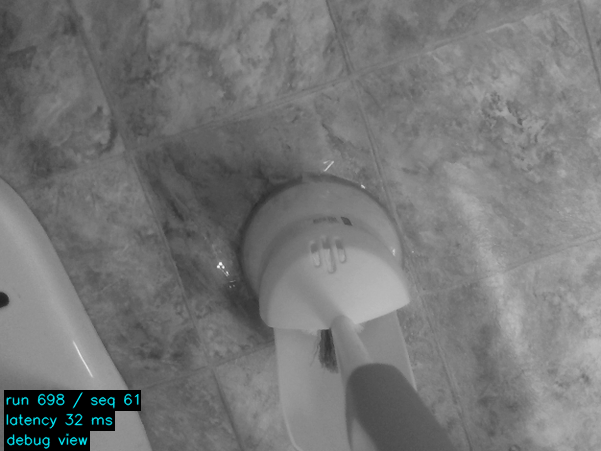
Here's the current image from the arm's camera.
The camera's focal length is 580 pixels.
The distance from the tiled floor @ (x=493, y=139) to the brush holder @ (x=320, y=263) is 0.222 m.
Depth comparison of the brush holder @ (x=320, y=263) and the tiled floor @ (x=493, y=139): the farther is the tiled floor.
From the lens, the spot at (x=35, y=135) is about 0.476 m away.
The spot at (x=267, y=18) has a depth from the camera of 0.458 m.
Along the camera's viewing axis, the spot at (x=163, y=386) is 0.513 m out.
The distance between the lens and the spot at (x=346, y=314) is 0.320 m.
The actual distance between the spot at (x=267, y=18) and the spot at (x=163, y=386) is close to 0.321 m.
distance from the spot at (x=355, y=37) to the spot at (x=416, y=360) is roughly 0.277 m
